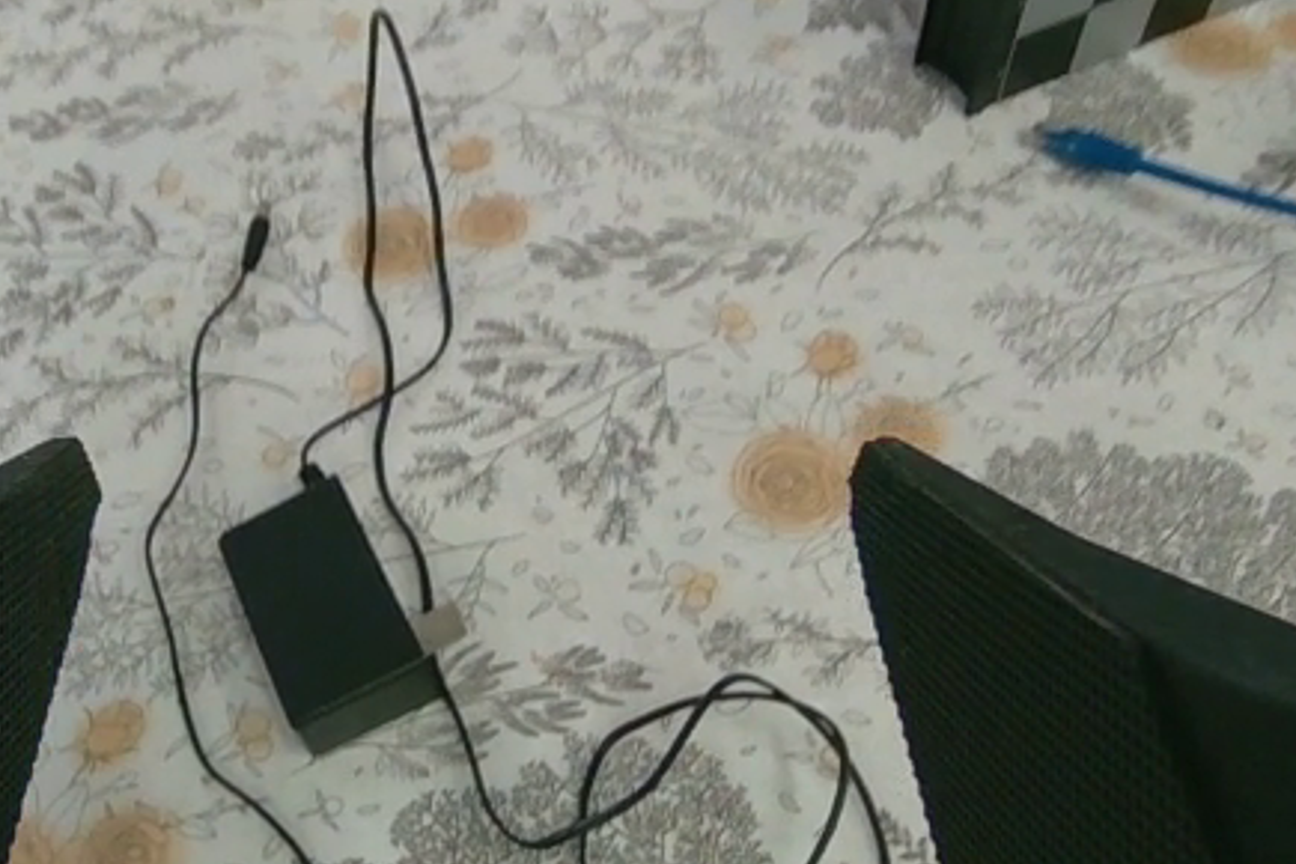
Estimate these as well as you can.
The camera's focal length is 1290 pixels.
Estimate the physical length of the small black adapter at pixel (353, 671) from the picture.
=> 7.3cm or so.
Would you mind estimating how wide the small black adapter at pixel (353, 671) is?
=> roughly 4.2cm
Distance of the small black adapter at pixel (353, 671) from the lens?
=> Roughly 37.0cm from the viewpoint.
